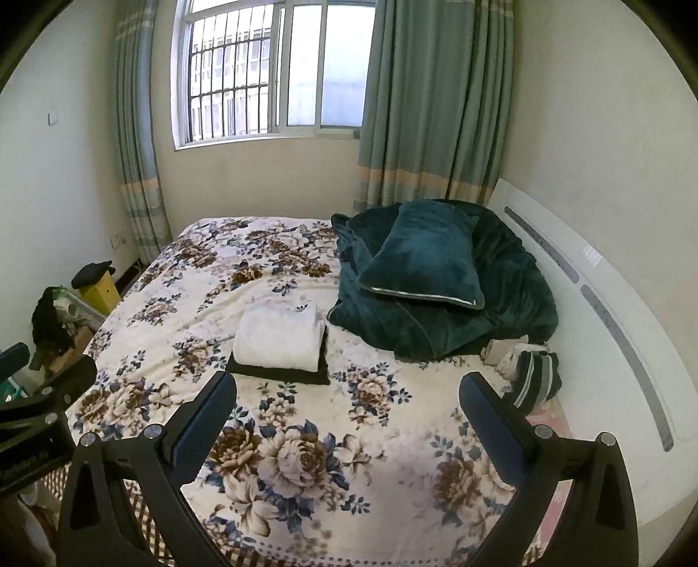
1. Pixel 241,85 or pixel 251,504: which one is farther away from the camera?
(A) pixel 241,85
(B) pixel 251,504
A
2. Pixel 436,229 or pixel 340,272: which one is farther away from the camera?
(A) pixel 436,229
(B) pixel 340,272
B
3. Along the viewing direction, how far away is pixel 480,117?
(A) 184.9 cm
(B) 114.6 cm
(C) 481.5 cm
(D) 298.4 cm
B
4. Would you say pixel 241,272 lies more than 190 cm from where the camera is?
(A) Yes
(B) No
B
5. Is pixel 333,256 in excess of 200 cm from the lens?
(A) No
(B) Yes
A
